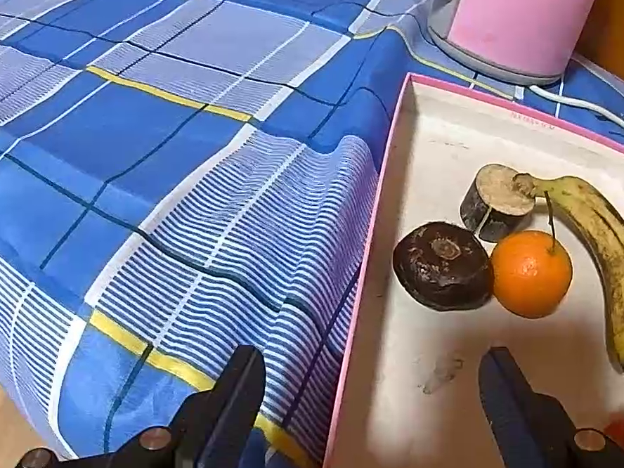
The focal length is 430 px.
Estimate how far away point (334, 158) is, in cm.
22.5
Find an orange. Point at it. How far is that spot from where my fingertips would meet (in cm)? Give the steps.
Where the fingertips would meet: pixel (369, 351), depth ≈ 13.1 cm
Orange: pixel (532, 268), depth ≈ 17.9 cm
Ahead = object depth - fingertip depth = 17.9 - 13.1 = 4.8 cm
Right of the fingertips ≈ 7.1 cm
Down from the fingertips ≈ -2.2 cm
Straight-line distance = √(ahead² + right² + down²) = √(4.8² + 7.1² + (-2.2)²) = 8.8 cm
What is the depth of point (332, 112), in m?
0.274
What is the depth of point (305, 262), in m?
0.171
